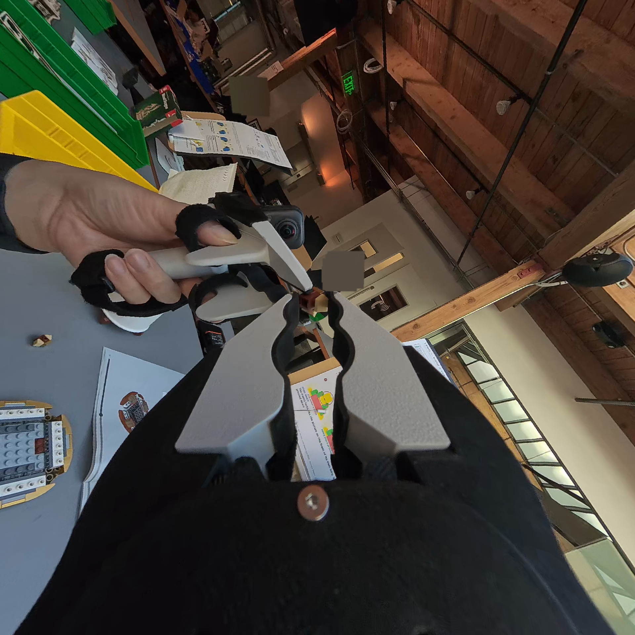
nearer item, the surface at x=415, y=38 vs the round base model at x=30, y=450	the round base model at x=30, y=450
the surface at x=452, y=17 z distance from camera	9 feet
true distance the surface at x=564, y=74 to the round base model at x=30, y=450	12 feet
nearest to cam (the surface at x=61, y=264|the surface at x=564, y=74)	the surface at x=61, y=264
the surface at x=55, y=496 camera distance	1 foot
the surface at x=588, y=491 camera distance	10 feet
